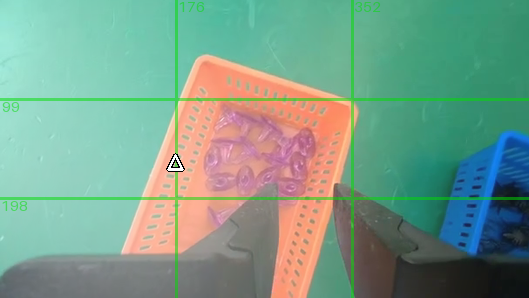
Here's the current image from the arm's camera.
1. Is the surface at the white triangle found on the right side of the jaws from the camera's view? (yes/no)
no
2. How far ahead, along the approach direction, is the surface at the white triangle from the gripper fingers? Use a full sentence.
The remaining forward travel before the fingers are even with the surface at the white triangle is 7.9 centimeters.
